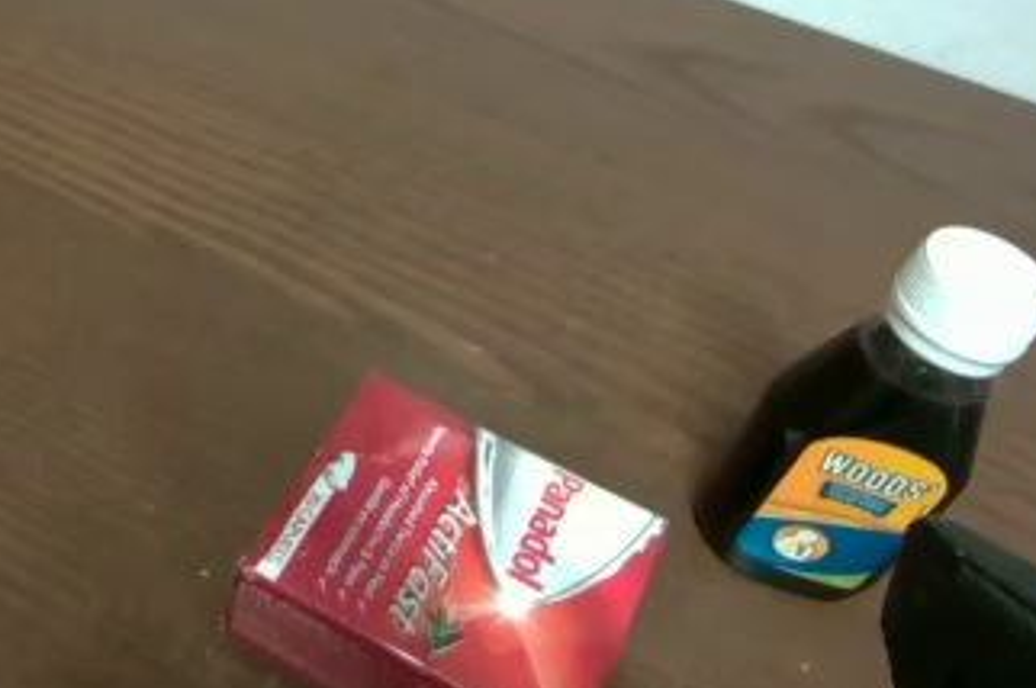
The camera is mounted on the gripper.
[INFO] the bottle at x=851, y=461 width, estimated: 47 mm
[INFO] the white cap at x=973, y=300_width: 31 mm
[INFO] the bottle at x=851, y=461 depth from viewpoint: 259 mm
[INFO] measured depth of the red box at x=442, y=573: 241 mm
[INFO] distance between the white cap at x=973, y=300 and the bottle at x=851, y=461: 53 mm
